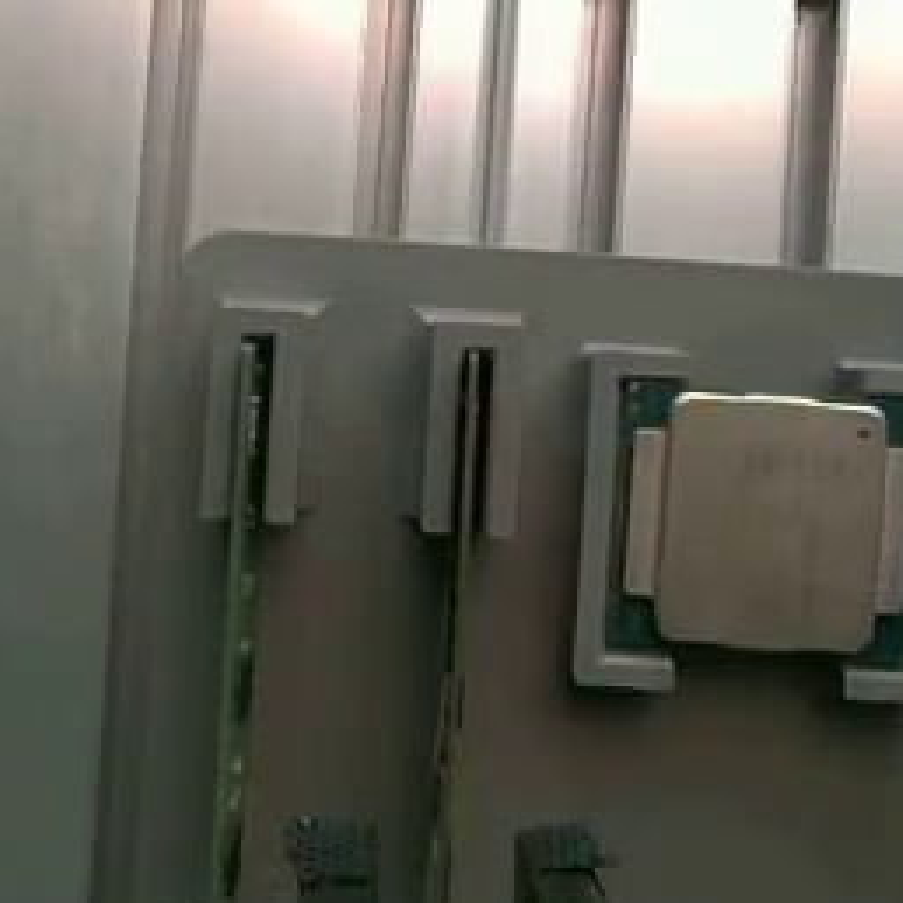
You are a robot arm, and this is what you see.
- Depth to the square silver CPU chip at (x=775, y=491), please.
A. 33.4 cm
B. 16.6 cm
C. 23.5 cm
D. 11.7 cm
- C
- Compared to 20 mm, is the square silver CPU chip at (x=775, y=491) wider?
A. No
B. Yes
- B
